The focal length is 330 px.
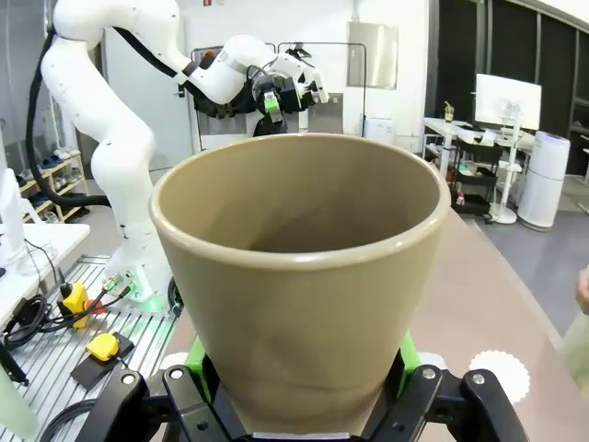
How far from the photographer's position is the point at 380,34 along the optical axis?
3.296 meters

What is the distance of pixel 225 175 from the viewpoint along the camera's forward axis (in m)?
0.114

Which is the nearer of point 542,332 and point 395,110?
point 542,332

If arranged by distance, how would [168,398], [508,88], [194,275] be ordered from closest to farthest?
[194,275] < [168,398] < [508,88]

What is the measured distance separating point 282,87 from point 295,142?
571mm

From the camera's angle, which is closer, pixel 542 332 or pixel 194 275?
pixel 194 275

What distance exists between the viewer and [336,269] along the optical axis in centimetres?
6.0

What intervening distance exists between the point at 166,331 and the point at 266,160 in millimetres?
652

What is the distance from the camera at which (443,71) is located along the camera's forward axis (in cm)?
352.6

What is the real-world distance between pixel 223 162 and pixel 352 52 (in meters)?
3.947

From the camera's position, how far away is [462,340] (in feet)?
1.416

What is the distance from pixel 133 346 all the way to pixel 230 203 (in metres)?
0.622

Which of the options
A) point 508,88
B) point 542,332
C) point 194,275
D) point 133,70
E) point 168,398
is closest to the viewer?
point 194,275

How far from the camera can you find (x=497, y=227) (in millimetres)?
2525

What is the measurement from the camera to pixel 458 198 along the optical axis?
2634 millimetres

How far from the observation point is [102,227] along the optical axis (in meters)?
2.639

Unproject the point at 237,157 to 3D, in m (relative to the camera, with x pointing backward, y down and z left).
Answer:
(-0.115, -0.027, 0.020)

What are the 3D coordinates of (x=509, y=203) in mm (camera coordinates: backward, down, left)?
(-2893, -294, -2178)

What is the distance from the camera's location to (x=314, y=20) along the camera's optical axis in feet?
10.643

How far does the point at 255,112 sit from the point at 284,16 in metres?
1.229

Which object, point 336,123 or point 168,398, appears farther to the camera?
point 336,123

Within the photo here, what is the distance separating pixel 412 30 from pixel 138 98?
11.342 ft

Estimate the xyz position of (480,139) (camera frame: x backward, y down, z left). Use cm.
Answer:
(-243.4, -77.9, -156.6)
